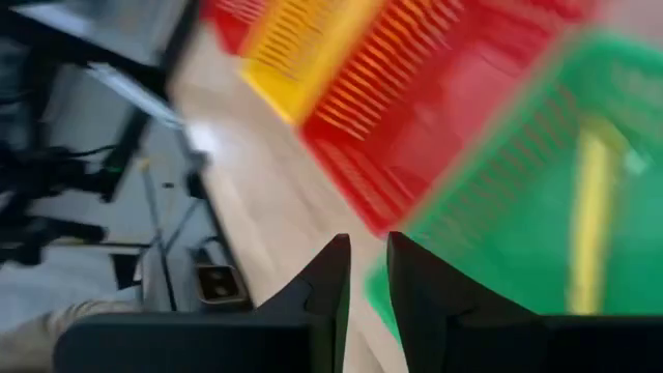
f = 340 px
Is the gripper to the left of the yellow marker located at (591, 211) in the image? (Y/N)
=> Y.
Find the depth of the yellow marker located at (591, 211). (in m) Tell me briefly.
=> That's 0.156 m.
